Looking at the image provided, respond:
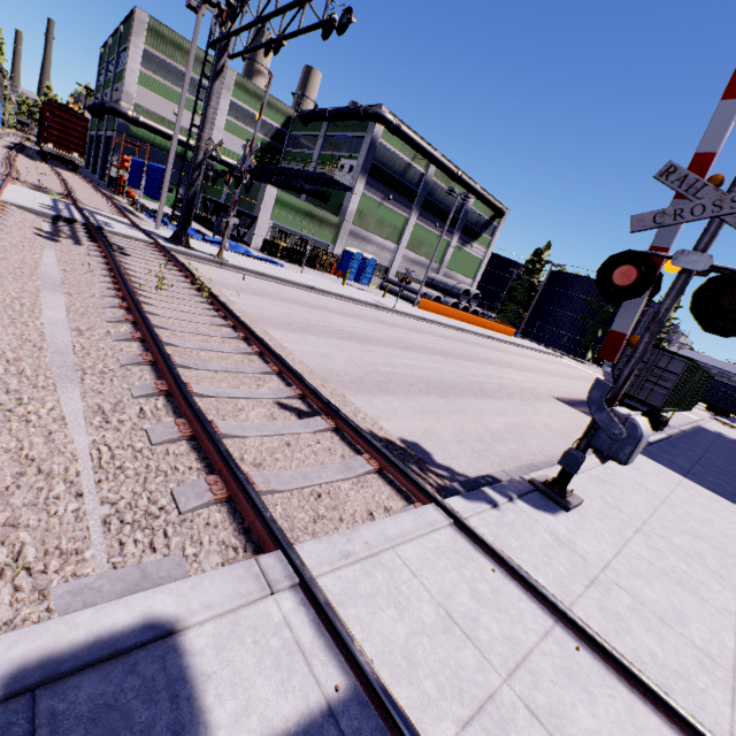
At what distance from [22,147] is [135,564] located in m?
60.6

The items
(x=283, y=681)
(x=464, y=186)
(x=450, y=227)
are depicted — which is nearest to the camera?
(x=283, y=681)

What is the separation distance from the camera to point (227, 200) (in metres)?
35.1

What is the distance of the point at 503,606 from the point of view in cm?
330

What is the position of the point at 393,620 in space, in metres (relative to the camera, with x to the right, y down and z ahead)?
(0.19, 1.90, 2.77)

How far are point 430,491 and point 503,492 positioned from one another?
1524mm

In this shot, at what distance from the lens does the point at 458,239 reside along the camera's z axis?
4594 cm

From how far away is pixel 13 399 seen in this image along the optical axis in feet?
12.4

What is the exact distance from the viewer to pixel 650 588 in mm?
4445

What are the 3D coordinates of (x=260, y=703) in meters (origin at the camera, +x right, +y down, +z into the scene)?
(-0.58, 1.82, 2.00)

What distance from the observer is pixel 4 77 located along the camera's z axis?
77.6 metres

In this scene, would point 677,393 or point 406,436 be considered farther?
point 677,393

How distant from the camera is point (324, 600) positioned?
2.57 m

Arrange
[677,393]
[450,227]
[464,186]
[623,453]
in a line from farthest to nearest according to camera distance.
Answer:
1. [450,227]
2. [464,186]
3. [677,393]
4. [623,453]

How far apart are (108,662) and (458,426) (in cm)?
715

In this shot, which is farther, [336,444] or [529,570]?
[336,444]

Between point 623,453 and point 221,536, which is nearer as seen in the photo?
point 221,536

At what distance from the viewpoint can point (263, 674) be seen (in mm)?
2131

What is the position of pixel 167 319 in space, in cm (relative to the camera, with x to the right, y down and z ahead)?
(-412, -100, 755)

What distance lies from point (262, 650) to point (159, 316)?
22.8ft

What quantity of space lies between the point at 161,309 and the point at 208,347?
206 centimetres

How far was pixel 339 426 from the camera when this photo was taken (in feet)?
18.3

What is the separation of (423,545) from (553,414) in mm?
11207
